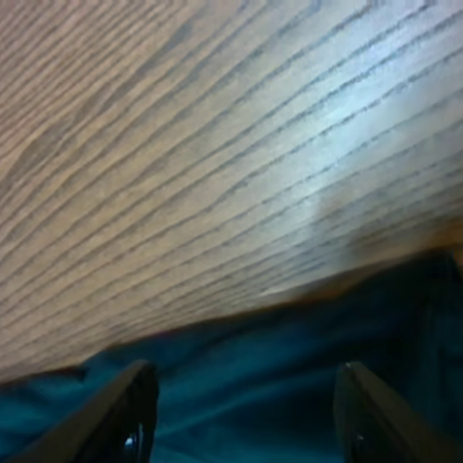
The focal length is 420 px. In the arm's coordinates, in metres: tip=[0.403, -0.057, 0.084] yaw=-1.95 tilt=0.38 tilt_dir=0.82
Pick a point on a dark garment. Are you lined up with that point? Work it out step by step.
Dark garment: pixel (246, 367)
Where the gripper would land: (321, 253)
Error right in the image ~ -0.028 m
Error up in the image ~ -0.052 m
Image right, in the arm's axes = (cos(yaw), sin(yaw)) = (cos(-1.95), sin(-1.95)) = (-0.370, -0.929)
Image up, in the arm's axes = (-sin(yaw), cos(yaw)) = (0.929, -0.370)
Move = error right * image right + error up * image up = -0.028 * (-0.370, -0.929) + (-0.052) * (0.929, -0.370) = (-0.038, 0.045) m
New position = tip + move = (0.403, -0.057) + (-0.038, 0.045) = (0.365, -0.012) m
Length of the move = sqrt((-0.038)**2 + 0.045**2) = 0.059 m
Lined up (within 0.02 m)? 0.059 >= 0.02, so no
